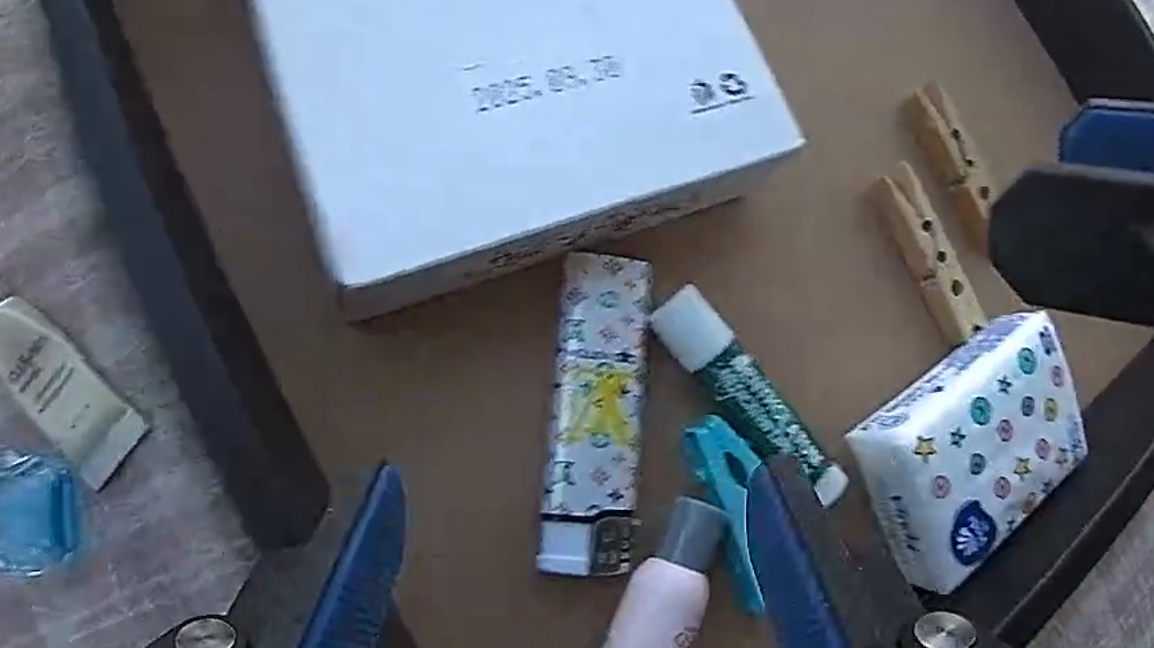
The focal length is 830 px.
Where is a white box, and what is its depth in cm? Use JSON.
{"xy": [514, 48], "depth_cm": 17.4}
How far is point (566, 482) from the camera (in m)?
0.183
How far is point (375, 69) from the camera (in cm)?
16.3
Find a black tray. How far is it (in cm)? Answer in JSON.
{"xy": [112, 102], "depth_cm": 14.4}
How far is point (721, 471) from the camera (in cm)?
19.4
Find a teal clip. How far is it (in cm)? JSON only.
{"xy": [715, 478], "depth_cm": 19.3}
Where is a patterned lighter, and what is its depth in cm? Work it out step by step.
Location: (595, 411)
Endpoints: (582, 575), (611, 257)
Span in the image = sqrt((611 - 582)**2 + (575 - 257)**2) = 319 px
True span ~ 7.5 cm
Depth = focal length * true span / span in the image = 830 * 7.5 / 319 = 19.5 cm
